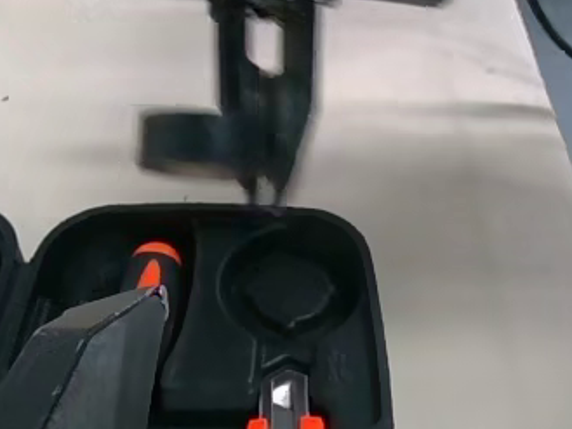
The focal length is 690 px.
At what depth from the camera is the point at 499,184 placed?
13.14 inches

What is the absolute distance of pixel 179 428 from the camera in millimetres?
244

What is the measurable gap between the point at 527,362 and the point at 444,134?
0.14 meters

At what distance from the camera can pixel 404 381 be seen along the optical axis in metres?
0.27

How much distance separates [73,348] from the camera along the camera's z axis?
75 millimetres

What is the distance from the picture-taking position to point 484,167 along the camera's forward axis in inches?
13.48

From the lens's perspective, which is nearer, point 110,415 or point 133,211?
point 110,415

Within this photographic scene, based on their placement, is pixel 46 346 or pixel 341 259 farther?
pixel 341 259

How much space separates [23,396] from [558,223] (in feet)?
0.96

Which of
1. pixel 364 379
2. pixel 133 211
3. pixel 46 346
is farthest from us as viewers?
pixel 133 211

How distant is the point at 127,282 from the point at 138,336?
0.631 ft

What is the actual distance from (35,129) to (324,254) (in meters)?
0.18

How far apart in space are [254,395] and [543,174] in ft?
0.61

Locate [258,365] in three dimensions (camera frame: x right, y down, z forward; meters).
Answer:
(-0.010, 0.056, 0.254)

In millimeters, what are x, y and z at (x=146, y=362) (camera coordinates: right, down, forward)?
(-19, 20, 96)

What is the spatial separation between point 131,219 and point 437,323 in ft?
0.44

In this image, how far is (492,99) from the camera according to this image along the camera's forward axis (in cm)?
37.7

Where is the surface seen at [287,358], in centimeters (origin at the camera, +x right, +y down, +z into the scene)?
(0.1, 5.4, 25.8)

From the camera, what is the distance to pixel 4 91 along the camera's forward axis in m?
0.40

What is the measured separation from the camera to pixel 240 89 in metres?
0.26

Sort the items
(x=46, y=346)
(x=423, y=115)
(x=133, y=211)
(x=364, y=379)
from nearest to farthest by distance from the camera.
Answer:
(x=46, y=346)
(x=364, y=379)
(x=133, y=211)
(x=423, y=115)

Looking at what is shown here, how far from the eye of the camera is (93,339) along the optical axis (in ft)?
0.25

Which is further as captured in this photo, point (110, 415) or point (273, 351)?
point (273, 351)
